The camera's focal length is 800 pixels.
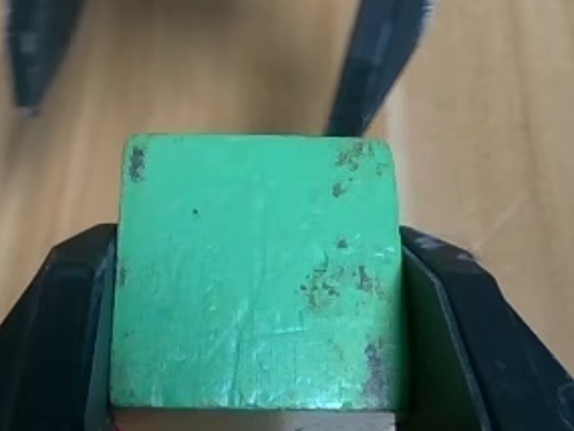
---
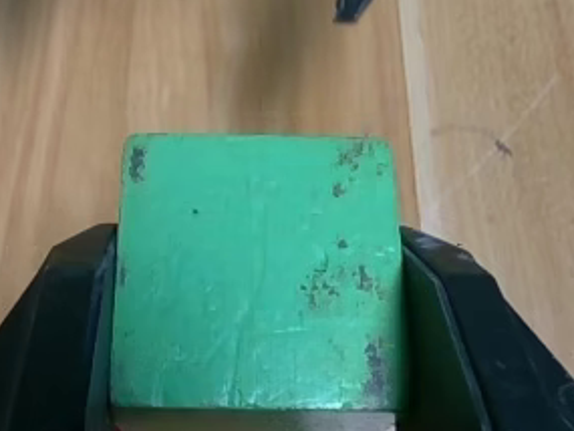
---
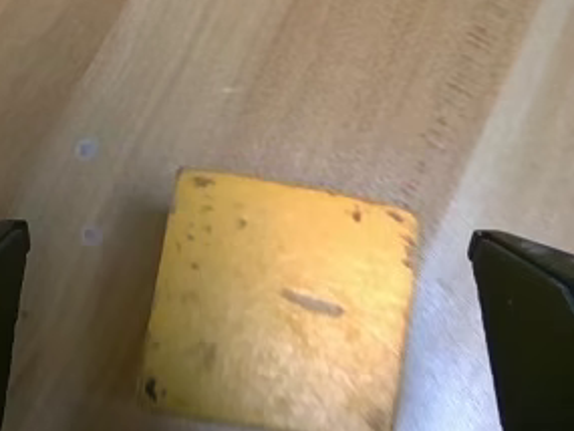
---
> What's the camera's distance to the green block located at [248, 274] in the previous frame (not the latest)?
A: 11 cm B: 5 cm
A
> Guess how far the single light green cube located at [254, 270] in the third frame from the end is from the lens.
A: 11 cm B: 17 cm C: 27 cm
A
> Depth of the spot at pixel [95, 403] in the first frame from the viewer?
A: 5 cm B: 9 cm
B
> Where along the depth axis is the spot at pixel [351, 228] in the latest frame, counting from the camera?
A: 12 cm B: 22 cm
A
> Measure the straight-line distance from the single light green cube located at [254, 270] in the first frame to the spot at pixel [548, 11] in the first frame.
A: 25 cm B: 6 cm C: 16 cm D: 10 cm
A
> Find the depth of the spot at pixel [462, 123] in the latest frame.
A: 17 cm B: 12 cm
A
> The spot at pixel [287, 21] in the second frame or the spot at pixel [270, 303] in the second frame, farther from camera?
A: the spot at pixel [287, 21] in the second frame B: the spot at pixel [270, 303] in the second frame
A
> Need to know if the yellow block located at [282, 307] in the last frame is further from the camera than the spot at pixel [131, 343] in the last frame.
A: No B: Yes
A
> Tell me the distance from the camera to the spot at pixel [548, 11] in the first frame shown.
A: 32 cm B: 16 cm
A
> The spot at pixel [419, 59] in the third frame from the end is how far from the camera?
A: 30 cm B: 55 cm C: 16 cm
A
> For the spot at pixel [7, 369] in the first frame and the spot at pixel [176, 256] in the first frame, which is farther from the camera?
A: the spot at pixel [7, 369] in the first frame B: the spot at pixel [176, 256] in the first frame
B
